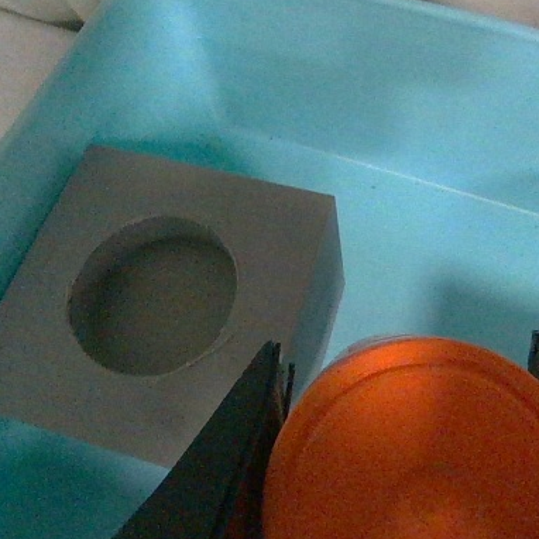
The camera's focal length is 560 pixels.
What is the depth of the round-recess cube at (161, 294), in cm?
16.8
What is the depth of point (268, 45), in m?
0.227
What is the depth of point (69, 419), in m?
0.152
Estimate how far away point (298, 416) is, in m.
0.075
